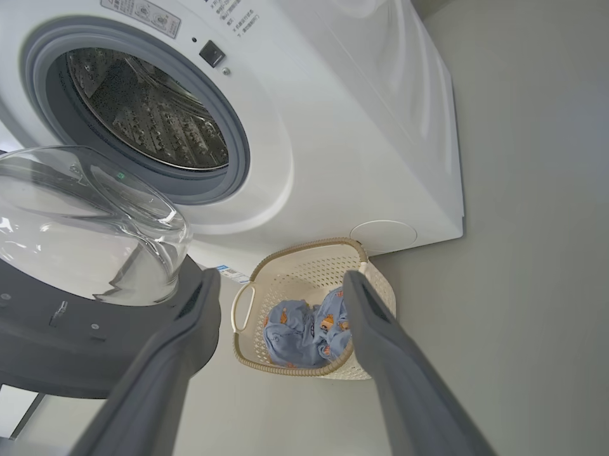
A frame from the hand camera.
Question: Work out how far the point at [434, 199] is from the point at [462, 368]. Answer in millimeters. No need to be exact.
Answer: 225 mm

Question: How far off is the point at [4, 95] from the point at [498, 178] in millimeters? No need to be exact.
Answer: 782 mm

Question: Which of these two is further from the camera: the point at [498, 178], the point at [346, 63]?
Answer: the point at [498, 178]

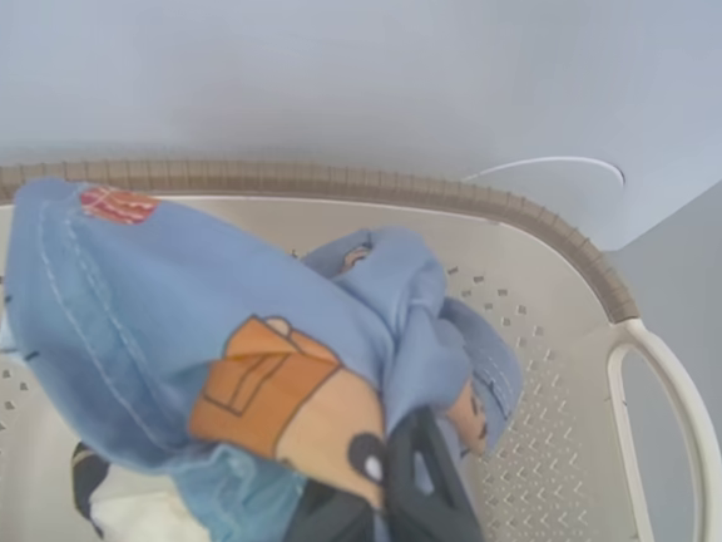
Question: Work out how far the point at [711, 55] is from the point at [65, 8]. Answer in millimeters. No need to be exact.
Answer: 190 mm

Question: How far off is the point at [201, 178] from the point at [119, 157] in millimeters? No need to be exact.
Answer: 27 mm

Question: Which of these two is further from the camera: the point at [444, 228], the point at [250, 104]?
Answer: the point at [444, 228]

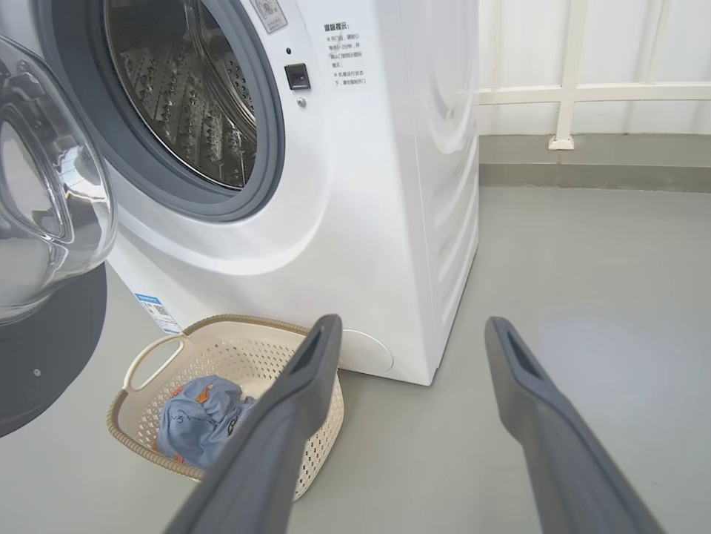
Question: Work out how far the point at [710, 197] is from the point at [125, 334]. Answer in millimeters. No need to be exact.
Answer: 1396 mm

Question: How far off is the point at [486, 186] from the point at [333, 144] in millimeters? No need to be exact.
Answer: 817 mm

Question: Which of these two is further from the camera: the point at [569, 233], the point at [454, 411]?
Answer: the point at [569, 233]

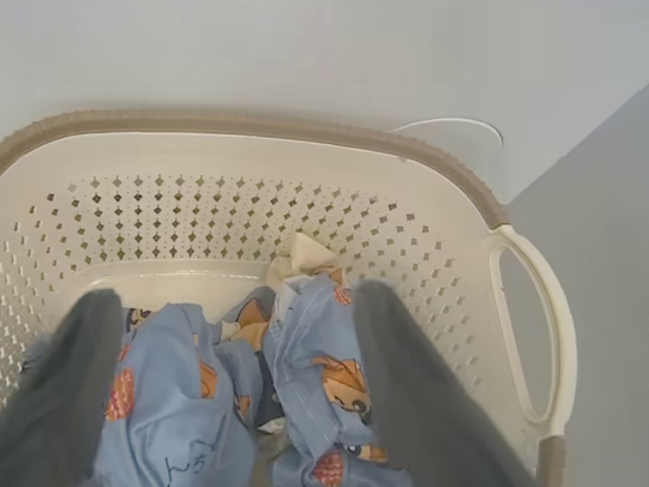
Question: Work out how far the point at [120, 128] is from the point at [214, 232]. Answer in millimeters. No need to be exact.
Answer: 109 mm

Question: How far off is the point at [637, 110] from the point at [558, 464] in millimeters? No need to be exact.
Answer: 450 mm

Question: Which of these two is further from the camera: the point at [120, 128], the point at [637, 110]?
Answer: the point at [637, 110]

